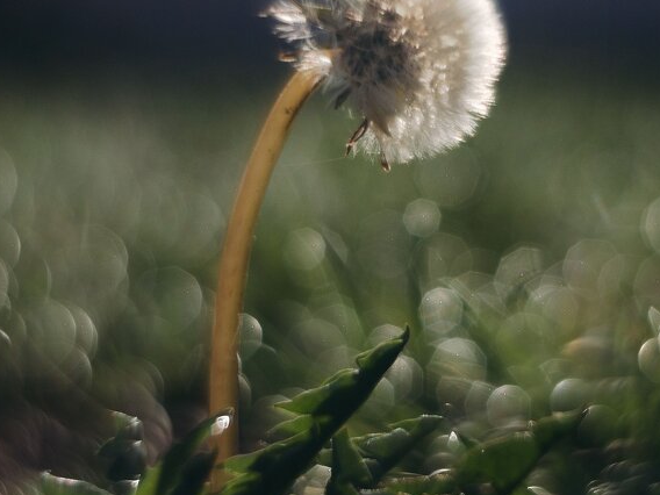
The depth of the dandelion stem seen at (239, 257) is 30.4 centimeters.
From where the picture was taken, the white dandelion puff seen at (371, 64) is about 30.1 centimeters away.
The point at (452, 11) sits 30.5 centimeters from the camera.
A string stretched from the dandelion stem seen at (239, 257) to the white dandelion puff seen at (371, 64) would measure 3.6 centimeters.
The range from the camera to the point at (334, 18) is 30.2 centimeters.
The point at (341, 84) is at a depth of 30.0 centimeters.
